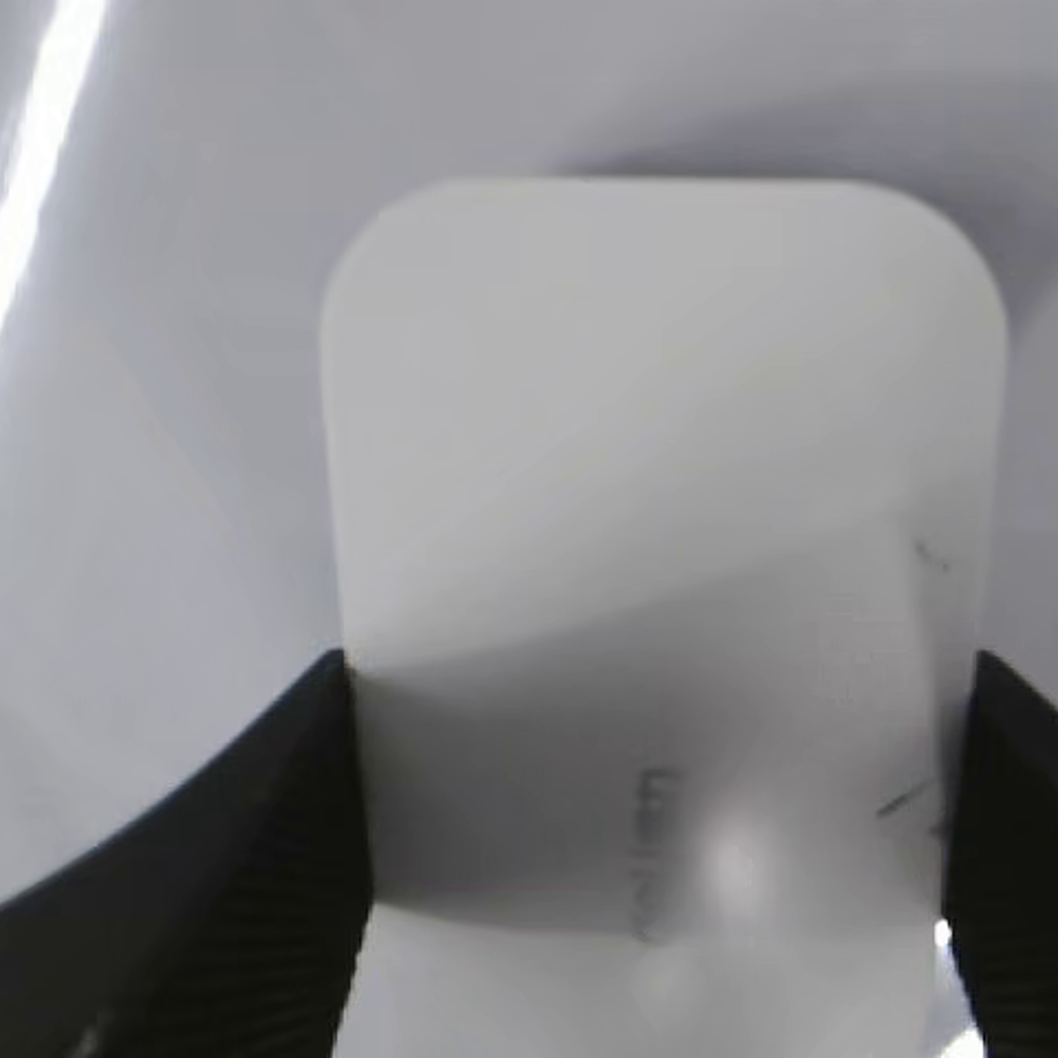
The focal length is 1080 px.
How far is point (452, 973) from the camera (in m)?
0.114
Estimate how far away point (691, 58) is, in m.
0.122
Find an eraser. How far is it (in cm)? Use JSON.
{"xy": [662, 554], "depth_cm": 10.0}
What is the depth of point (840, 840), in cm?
10.8
